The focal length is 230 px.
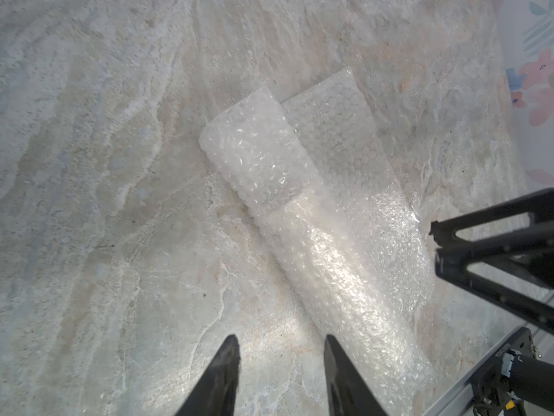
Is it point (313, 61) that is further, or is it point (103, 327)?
point (313, 61)

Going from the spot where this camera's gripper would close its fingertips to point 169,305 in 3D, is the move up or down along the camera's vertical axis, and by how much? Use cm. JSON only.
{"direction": "down", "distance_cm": 2.2}

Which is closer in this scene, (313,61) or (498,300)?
(498,300)

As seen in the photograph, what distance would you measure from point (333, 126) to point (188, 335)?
248 millimetres

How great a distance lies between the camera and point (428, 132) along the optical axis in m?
0.347

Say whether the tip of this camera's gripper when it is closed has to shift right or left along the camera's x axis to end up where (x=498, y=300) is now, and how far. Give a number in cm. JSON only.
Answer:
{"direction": "right", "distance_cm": 11.5}

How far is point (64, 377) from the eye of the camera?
0.160m

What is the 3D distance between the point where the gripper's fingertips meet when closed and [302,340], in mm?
159

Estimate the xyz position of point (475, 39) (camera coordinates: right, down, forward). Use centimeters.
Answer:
(37.3, -29.7, 43.2)

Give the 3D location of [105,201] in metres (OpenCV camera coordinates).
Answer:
(-0.130, -0.004, 0.179)

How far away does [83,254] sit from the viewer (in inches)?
6.72

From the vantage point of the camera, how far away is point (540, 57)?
50.8 cm

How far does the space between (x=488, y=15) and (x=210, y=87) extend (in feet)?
1.966

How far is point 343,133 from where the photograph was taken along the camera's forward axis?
28.0 centimetres

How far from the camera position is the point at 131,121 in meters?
0.191

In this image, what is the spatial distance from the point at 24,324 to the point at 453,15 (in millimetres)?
667

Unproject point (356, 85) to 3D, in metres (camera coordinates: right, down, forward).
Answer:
(0.101, -0.146, 0.295)

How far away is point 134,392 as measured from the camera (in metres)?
0.175

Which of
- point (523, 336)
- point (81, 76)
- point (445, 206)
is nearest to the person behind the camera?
point (81, 76)

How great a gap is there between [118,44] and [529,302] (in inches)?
12.41

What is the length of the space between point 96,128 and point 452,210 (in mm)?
449

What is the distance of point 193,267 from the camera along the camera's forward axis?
0.200 m

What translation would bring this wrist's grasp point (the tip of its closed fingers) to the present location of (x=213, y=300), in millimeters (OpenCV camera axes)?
(-57, 24, 108)

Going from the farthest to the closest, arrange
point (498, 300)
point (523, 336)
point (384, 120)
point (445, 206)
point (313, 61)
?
1. point (523, 336)
2. point (445, 206)
3. point (384, 120)
4. point (313, 61)
5. point (498, 300)

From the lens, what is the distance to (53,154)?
0.555 feet

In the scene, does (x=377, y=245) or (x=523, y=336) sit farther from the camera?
(x=523, y=336)

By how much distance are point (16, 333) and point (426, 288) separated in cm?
41.1
